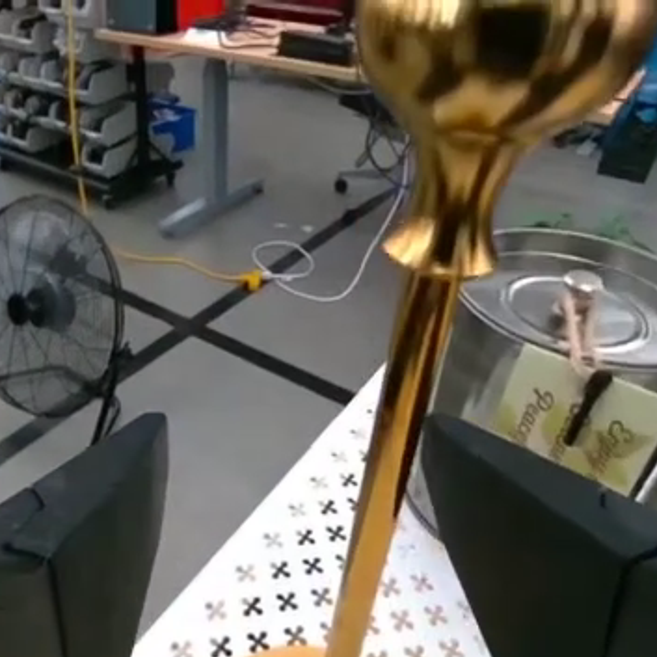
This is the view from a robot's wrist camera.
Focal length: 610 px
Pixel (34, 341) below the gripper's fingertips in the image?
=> No.
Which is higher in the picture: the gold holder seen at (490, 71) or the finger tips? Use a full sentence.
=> In the picture, the gold holder seen at (490, 71) appears higher than the finger tips.
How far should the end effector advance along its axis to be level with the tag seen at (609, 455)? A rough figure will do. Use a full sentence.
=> Ignoring sideways offset, the tag seen at (609, 455) is ahead of the fingertips along the gripper's axis by 31 mm.
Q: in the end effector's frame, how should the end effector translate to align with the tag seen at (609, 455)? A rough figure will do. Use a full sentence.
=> Along its own axes, the gripper should go toward the tag seen at (609, 455) by 78 mm to the right and 20 mm down.
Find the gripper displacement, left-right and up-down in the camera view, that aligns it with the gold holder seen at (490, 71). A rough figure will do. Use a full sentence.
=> The in-plane displacement between the gripper axis and the gold holder seen at (490, 71) amounts to 8 mm to the right and 59 mm up.
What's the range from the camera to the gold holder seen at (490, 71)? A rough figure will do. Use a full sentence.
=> The distance from the camera to the gold holder seen at (490, 71) comes out to 44 mm.
